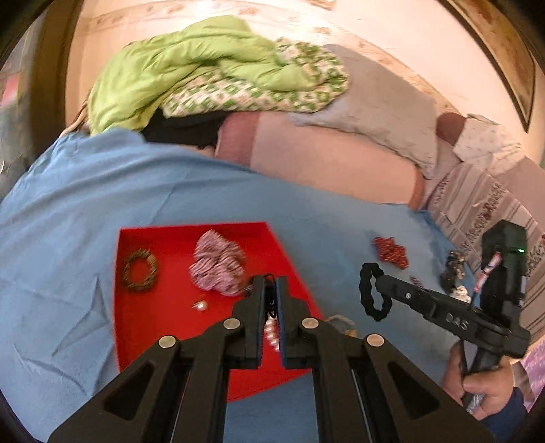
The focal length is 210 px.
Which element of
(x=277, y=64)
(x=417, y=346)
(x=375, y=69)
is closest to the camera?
(x=417, y=346)

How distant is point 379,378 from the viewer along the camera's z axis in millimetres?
44

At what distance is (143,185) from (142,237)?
0.16 metres

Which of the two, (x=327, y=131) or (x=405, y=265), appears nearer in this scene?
(x=405, y=265)

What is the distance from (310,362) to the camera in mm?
63

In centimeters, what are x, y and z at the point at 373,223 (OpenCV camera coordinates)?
(28.8, -1.4, 54.5)

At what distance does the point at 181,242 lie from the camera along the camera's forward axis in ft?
0.98

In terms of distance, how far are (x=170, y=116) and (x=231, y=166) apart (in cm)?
25.2

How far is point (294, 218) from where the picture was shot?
44.8 cm

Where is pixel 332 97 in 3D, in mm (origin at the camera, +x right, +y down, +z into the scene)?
(185, -389, 521)

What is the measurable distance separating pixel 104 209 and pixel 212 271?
243mm

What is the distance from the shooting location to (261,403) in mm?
166

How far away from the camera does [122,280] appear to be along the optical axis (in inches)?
8.26

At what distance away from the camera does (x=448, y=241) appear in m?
0.60

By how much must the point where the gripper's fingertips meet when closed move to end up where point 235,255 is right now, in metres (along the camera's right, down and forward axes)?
(-0.050, 0.004, 0.158)

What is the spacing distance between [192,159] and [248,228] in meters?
0.28

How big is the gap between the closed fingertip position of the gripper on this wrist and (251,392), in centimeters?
13.7

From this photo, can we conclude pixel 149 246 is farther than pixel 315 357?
Yes

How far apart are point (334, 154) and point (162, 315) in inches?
23.82

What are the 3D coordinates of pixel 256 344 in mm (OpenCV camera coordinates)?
(-6, 44, 70)

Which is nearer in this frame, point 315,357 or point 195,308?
point 315,357

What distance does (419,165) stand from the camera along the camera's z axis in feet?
2.22

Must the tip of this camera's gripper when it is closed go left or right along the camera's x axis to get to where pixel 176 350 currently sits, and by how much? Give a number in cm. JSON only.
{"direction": "left", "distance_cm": 3.4}

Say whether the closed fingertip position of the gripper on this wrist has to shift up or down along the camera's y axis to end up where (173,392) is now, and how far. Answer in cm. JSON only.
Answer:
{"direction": "down", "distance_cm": 2.1}

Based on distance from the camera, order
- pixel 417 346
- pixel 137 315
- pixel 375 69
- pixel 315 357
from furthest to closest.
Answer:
pixel 375 69
pixel 417 346
pixel 137 315
pixel 315 357

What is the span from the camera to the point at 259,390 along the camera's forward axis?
170mm
